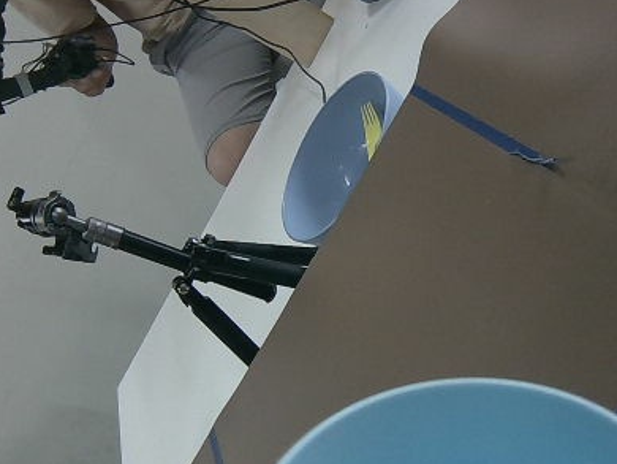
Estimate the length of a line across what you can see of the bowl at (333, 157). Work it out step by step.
Actual size: about 19.7 cm
Edge pixels: (290, 237), (376, 75)
Apparent size = sqrt((376 - 290)^2 + (237 - 75)^2) = 183 px
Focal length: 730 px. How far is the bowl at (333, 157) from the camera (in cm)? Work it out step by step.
Depth = focal length * actual size / apparent size = 730 * 19.7 / 183 = 78.6 cm
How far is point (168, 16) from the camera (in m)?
1.51
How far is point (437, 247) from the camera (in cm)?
55.4
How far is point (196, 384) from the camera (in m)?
1.11
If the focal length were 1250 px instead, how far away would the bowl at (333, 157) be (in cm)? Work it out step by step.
Depth = focal length * actual size / apparent size = 1250 * 19.7 / 183 = 134.6 cm
